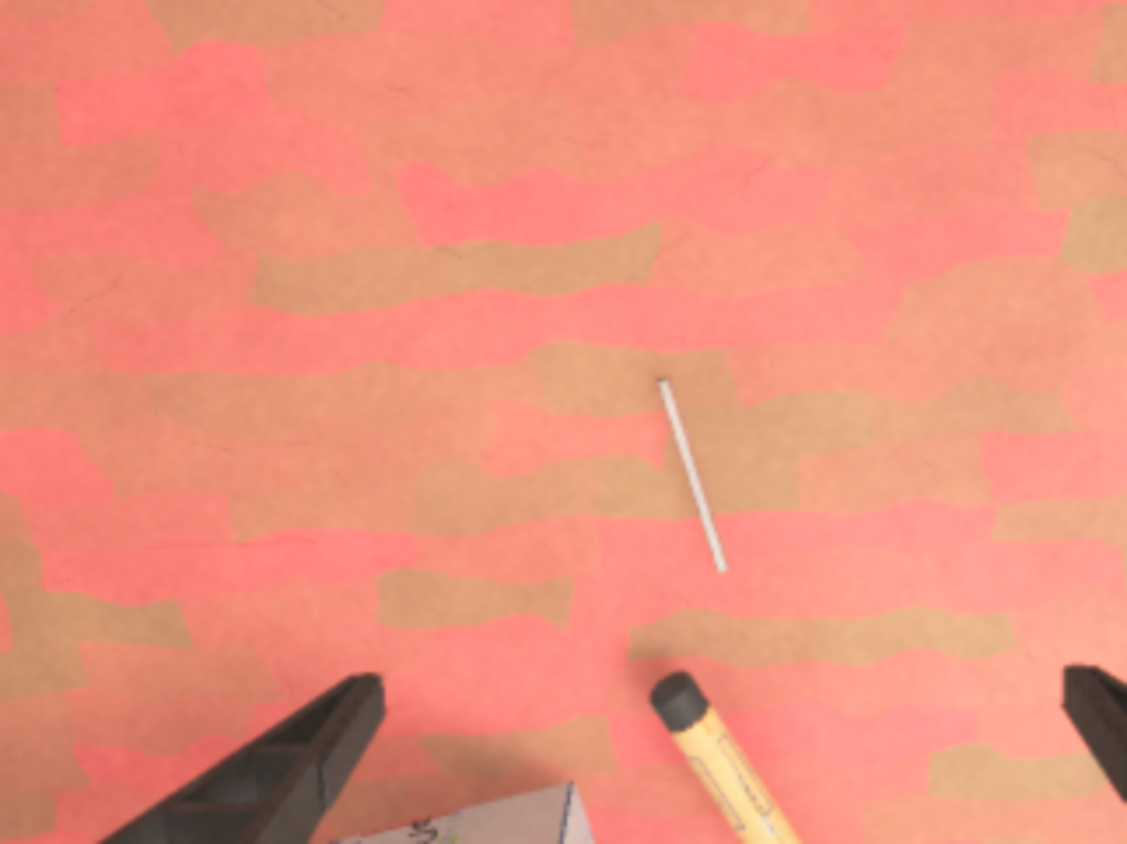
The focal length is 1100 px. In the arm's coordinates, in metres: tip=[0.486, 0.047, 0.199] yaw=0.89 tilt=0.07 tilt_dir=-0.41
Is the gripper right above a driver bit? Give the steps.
Driver bit: at (691, 474)
Going straight down, the gripper lands at: (705, 410)
Error right in the image ≈ -0.004 m
Error up in the image ≈ -0.017 m
Image right, in the arm's axes = (cos(yaw), sin(yaw)) = (cos(0.89), sin(0.89)) = (0.629, 0.777)
Image up, in the arm's axes = (-sin(yaw), cos(yaw)) = (-0.777, 0.629)
Move = error right × image right + error up × image up = -0.004 × (0.629, 0.777) + (-0.017) × (-0.777, 0.629) = (0.011, -0.014) m
Target = tip + move = (0.486, 0.047) + (0.011, -0.014) = (0.497, 0.033) m
Distance to move = √(0.011² + (-0.014)²) = 0.018 m
Lined up (within 0.02 m)? 0.018 < 0.02, so yes
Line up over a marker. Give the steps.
Marker: at (747, 807)
Going straight down, the gripper lands at: (705, 410)
Error right in the image ≈ 0.011 m
Error up in the image ≈ -0.120 m
Image right, in the arm's axes = (cos(yaw), sin(yaw)) = (cos(0.89), sin(0.89)) = (0.629, 0.777)
Image up, in the arm's axes = (-sin(yaw), cos(yaw)) = (-0.777, 0.629)
Move = error right × image right + error up × image up = 0.011 × (0.629, 0.777) + (-0.120) × (-0.777, 0.629) = (0.100, -0.067) m
Target = tip + move = (0.486, 0.047) + (0.100, -0.067) = (0.586, -0.020) m
Distance to move = √(0.100² + (-0.067)²) = 0.120 m
Lined up before moving (within 0.02 m)? 0.120 ≥ 0.02, so no
